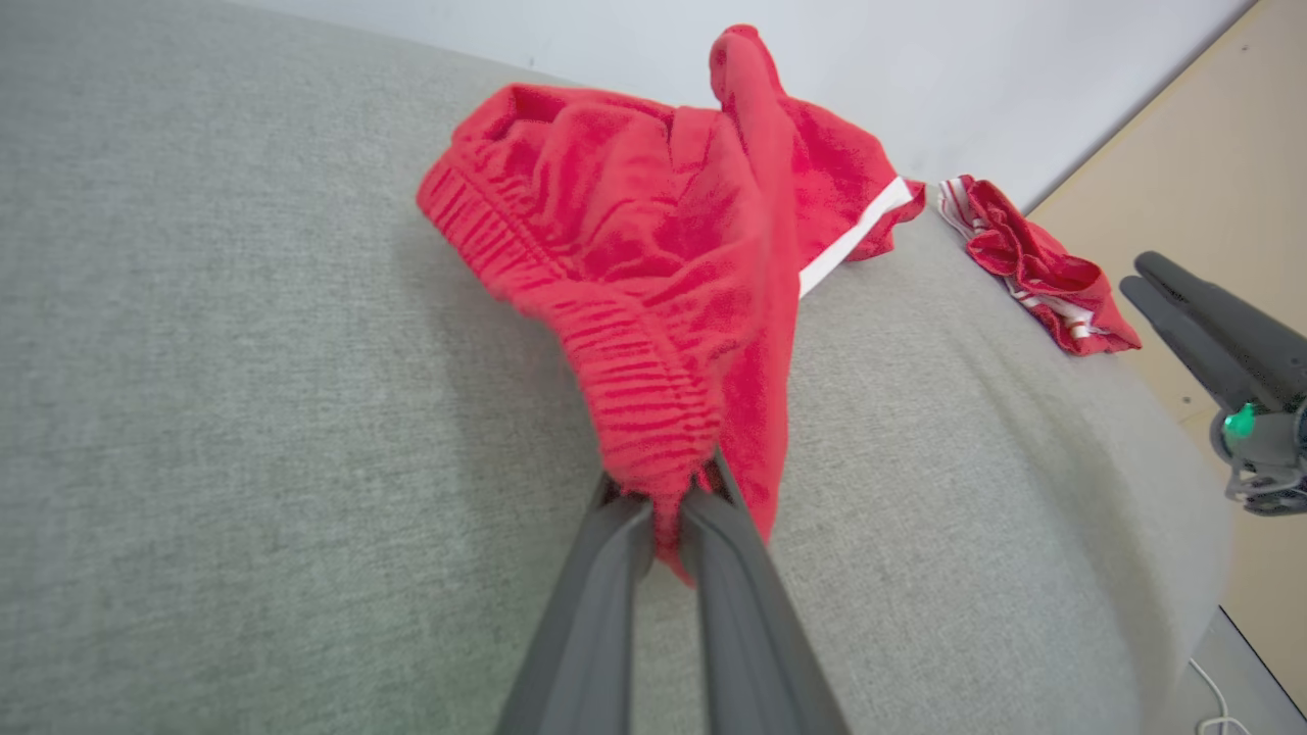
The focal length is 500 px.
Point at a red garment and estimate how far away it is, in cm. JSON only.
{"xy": [1059, 284], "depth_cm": 37.3}
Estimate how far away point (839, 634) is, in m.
0.141
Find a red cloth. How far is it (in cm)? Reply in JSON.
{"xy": [574, 231], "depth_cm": 12.9}
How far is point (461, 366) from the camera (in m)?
0.136
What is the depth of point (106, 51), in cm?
17.0
